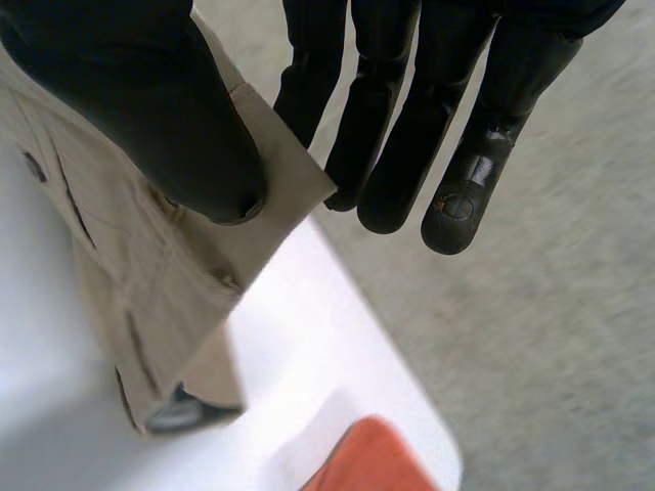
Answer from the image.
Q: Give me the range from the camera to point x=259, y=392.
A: About 17.0 inches.
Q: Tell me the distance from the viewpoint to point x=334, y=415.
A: About 19.8 inches.
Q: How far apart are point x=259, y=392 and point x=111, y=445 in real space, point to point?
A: Roughly 6.4 inches in a straight line.
